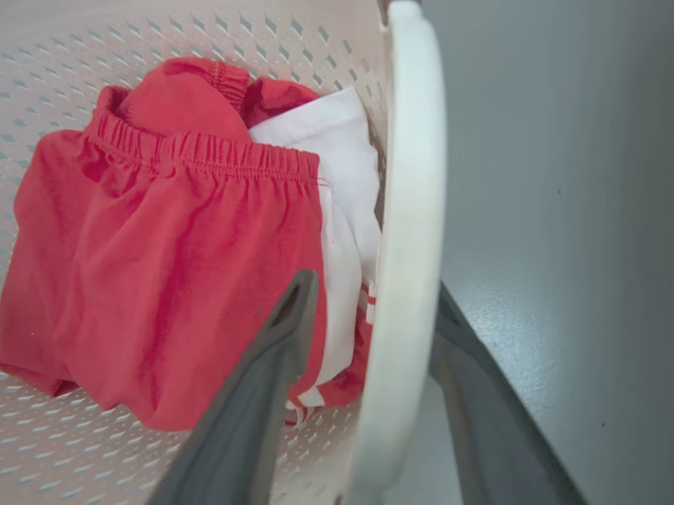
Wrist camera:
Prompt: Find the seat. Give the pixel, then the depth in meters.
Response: I'd need a view that shows the seat, and this one doesn't.

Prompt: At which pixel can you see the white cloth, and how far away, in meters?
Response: <346, 161>, 0.162 m

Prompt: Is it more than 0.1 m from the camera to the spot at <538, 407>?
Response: Yes

